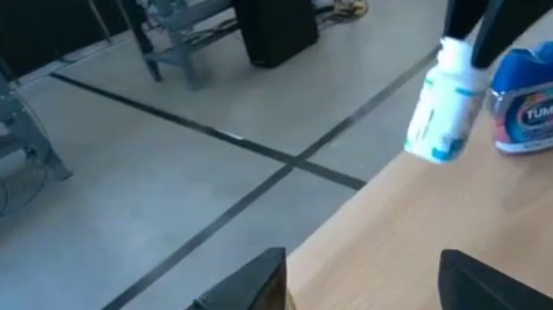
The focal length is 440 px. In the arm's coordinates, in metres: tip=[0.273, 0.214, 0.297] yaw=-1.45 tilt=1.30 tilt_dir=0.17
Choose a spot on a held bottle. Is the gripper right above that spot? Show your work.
Held bottle: pixel (445, 118)
Going straight down, the gripper lands: below the picture
Offset right in the picture ≈ 0.056 m
Offset up in the picture ≈ 0.197 m
Picture right, in the arm's axes = (cos(yaw), sin(yaw)) = (cos(-1.45), sin(-1.45)) = (0.121, -0.993)
Picture up, in the arm's axes = (-sin(yaw), cos(yaw)) = (0.993, 0.121)
Move = offset right × picture right + offset up × picture up = 0.056 × (0.121, -0.993) + 0.197 × (0.993, 0.121) = (0.202, -0.032) m
Goal = tip + move = (0.273, 0.214) + (0.202, -0.032) = (0.475, 0.182) m
Length of the move = √(0.202² + (-0.032)²) = 0.205 m
Lined up (within 0.02 m)? 0.205 ≥ 0.02, so no
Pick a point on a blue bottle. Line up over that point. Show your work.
Blue bottle: pixel (533, 102)
Going straight down, the gripper lands: below the picture
Offset right in the picture ≈ 0.142 m
Offset up in the picture ≈ 0.262 m
Picture right, in the arm's axes = (cos(yaw), sin(yaw)) = (cos(-1.45), sin(-1.45)) = (0.121, -0.993)
Picture up, in the arm's axes = (-sin(yaw), cos(yaw)) = (0.993, 0.121)
Move = offset right × picture right + offset up × picture up = 0.142 × (0.121, -0.993) + 0.262 × (0.993, 0.121) = (0.277, -0.109) m
Goal = tip + move = (0.273, 0.214) + (0.277, -0.109) = (0.550, 0.105) m
Length of the move = √(0.277² + (-0.109)²) = 0.298 m
Lined up to begin with (within 0.02 m)? 0.298 ≥ 0.02, so no
